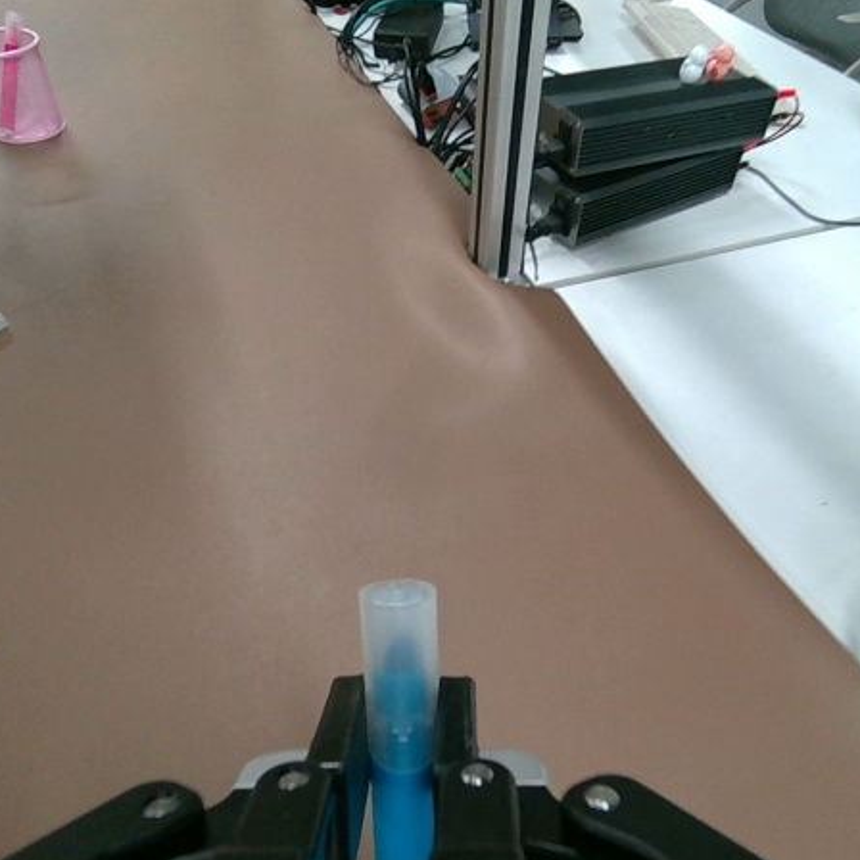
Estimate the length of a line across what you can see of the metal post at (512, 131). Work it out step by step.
True span ~ 4.8 cm
Edges: (477, 129), (536, 133)
Span in pixels = sqrt((536 - 477)**2 + (133 - 129)**2) = 59 px
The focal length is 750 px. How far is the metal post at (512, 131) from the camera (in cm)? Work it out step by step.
Depth = focal length * true span / span in pixels = 750 * 4.8 / 59 = 61.0 cm
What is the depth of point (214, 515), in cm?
50.7
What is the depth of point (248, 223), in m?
0.759
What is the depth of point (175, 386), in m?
0.592
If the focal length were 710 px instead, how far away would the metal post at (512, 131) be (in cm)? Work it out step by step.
Depth = focal length * true span / span in pixels = 710 * 4.8 / 59 = 57.8 cm
